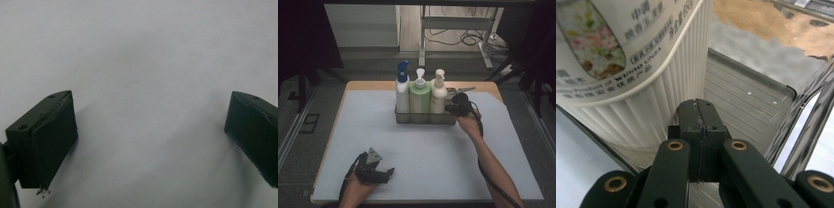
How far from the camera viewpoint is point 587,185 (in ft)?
0.484

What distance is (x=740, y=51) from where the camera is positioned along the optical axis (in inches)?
7.84

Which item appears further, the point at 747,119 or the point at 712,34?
the point at 712,34

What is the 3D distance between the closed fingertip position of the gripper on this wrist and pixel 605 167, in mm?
98

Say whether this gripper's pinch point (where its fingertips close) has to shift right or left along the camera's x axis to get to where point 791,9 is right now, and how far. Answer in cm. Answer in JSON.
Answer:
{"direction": "right", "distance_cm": 7.1}

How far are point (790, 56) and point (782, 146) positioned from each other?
0.254 ft

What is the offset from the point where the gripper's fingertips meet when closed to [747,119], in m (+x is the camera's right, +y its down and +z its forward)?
(0.049, 0.008, 0.066)

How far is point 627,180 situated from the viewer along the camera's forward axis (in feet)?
0.184

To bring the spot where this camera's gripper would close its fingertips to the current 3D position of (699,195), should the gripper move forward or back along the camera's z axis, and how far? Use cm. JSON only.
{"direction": "forward", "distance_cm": 3.3}

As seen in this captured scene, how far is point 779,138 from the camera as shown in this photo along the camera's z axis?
0.166 meters

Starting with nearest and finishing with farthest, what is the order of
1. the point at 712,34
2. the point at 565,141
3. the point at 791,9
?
the point at 791,9 < the point at 565,141 < the point at 712,34

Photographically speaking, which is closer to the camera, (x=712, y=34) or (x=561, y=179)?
(x=561, y=179)

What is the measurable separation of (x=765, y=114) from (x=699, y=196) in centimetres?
9.5

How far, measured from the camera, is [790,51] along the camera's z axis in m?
0.168

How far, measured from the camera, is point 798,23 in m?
0.147

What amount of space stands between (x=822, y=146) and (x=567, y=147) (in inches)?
8.78

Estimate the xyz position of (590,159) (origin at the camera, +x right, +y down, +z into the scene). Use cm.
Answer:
(-9.2, 4.9, 15.7)

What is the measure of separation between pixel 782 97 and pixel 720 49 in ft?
0.267

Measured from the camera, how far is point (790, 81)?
189 mm

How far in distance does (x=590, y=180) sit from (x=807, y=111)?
0.202 metres

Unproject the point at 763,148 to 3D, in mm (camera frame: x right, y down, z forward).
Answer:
(58, 38, 167)

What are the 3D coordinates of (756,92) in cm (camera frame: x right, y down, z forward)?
(6.0, -1.2, 19.3)

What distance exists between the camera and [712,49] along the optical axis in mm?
219

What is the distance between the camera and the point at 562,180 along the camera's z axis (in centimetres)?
14.9

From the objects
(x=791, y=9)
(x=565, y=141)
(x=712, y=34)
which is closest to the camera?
(x=791, y=9)

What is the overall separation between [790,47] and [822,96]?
64 millimetres
